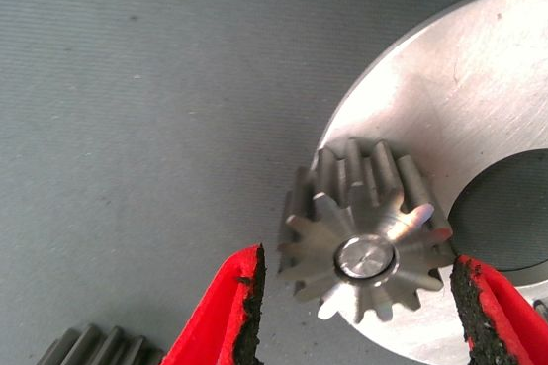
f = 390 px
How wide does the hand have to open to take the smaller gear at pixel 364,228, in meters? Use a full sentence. From the image, the width of the smaller gear at pixel 364,228 is estimated at 0.041 meters.
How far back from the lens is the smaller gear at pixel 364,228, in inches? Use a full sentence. From the viewpoint of this photo, the smaller gear at pixel 364,228 is 3.4 inches away.
